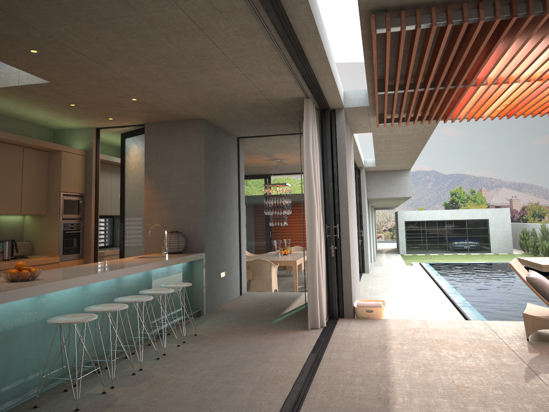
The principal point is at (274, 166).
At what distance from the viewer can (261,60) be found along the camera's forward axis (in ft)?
15.6

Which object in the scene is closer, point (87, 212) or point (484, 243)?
point (87, 212)

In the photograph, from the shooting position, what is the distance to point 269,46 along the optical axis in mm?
4389

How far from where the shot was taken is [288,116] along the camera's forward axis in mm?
7375

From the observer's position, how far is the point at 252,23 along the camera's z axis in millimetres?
3880

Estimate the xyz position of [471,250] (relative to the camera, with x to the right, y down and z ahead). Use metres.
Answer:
(12.47, 5.35, 29.98)

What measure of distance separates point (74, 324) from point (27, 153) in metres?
3.94

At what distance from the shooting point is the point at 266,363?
4.51m

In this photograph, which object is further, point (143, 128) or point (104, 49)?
point (143, 128)

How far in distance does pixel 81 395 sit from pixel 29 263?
10.3 ft

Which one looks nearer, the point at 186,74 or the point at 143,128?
the point at 186,74

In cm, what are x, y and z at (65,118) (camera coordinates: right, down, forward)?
(-314, -71, 712)

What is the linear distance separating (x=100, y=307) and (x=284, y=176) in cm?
1310

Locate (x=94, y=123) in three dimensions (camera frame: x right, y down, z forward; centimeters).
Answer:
(-284, -68, 746)

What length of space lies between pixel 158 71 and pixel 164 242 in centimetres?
288

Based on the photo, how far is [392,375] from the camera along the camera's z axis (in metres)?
4.12

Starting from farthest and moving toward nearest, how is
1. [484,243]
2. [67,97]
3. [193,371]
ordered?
[484,243] > [67,97] > [193,371]

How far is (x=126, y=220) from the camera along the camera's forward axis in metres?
8.03

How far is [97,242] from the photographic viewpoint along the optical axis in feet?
25.2

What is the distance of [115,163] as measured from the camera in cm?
878

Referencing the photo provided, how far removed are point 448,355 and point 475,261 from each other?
21.5m

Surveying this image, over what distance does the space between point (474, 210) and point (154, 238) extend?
27053 millimetres

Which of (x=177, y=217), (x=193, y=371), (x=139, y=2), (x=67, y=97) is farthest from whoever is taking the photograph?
(x=177, y=217)
